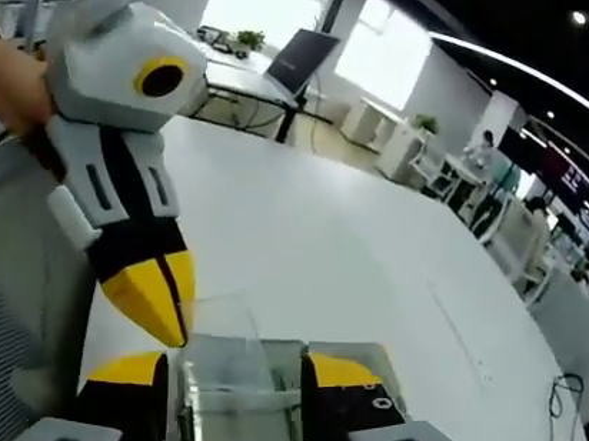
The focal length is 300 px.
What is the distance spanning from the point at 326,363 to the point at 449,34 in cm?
605.0

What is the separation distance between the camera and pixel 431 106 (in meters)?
5.11

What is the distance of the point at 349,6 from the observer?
13.172 ft

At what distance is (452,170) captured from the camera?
10.741ft

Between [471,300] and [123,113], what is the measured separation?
744mm

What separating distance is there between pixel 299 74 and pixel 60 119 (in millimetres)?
830

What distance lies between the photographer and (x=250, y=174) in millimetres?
595

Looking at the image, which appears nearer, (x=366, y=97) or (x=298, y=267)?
(x=298, y=267)

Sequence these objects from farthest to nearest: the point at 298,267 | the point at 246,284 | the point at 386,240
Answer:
1. the point at 386,240
2. the point at 298,267
3. the point at 246,284

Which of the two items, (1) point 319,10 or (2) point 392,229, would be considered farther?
(1) point 319,10

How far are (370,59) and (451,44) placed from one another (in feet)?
5.94

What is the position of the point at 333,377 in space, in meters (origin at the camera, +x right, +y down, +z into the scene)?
(0.015, 0.050, 0.089)

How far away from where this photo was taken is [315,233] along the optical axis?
1.721 ft

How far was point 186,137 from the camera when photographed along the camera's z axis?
0.61 metres

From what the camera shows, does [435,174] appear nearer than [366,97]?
Yes

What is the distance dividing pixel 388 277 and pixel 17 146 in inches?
21.62

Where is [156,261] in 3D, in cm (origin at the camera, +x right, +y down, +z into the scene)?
(-6.6, 2.0, 13.5)

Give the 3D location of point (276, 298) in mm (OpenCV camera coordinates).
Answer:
(-20, 96, 360)

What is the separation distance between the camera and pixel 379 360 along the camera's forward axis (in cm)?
31.2

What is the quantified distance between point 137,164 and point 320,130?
448.9 cm

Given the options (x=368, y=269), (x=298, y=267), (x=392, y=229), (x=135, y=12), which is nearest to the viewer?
(x=135, y=12)

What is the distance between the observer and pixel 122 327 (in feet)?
0.77

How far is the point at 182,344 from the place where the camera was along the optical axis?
0.13 meters
